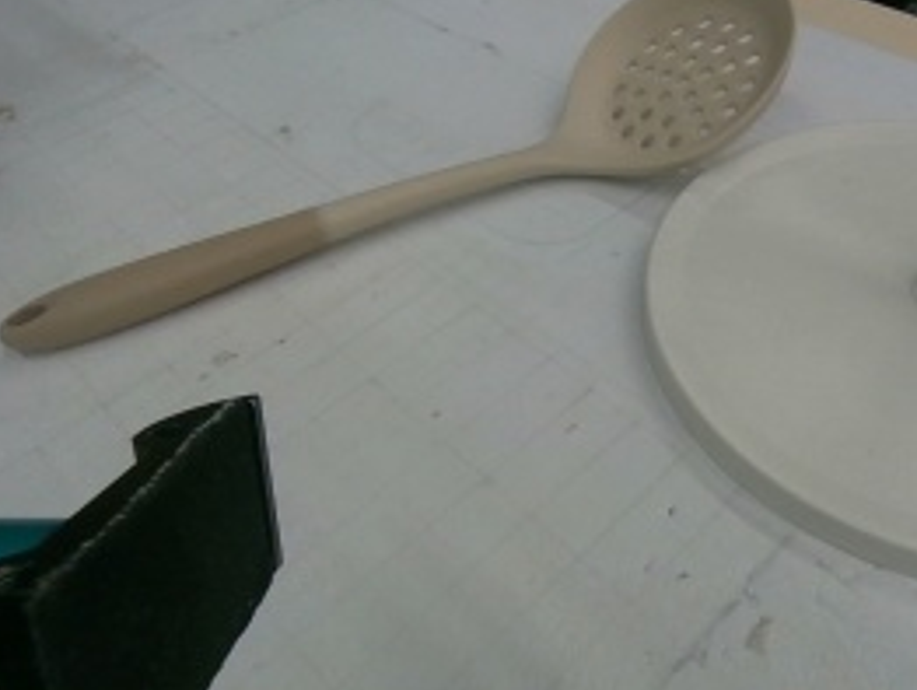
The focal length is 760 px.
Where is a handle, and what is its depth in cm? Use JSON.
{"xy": [134, 292], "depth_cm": 27.4}
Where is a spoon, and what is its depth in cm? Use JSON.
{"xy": [684, 68], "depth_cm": 32.8}
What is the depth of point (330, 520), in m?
0.228
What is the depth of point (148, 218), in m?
0.325
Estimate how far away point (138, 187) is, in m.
0.340
